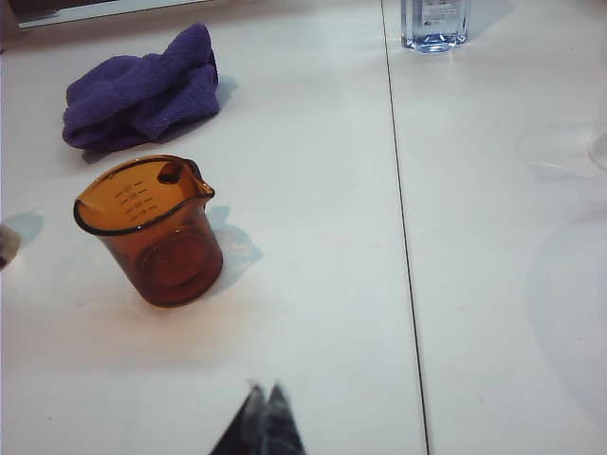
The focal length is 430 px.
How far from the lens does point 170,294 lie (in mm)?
225

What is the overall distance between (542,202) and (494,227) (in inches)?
1.37

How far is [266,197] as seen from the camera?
0.950ft

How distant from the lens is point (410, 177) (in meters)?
0.281

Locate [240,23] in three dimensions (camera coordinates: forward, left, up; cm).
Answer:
(54.1, 8.5, 25.3)

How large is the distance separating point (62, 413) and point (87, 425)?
0.016 metres

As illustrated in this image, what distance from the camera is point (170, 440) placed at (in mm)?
183

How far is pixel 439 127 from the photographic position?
1.038ft

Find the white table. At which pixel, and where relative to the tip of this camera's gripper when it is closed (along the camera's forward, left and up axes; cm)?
(313, 285), offset (13.4, -1.1, 0.5)

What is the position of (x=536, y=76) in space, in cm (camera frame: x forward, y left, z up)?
(34.6, -18.2, 12.0)

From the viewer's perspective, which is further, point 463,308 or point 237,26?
point 237,26

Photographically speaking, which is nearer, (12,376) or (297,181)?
(12,376)

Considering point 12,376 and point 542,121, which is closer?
point 12,376

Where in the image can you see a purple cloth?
[143,93]

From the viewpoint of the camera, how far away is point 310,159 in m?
0.312

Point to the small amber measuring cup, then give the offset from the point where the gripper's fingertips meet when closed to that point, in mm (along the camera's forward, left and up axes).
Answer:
(150, 230), offset (97, 62, 35)

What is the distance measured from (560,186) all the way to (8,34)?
0.752 metres

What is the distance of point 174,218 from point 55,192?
0.190 m

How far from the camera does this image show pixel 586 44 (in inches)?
14.65

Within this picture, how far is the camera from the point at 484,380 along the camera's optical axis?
0.180 metres
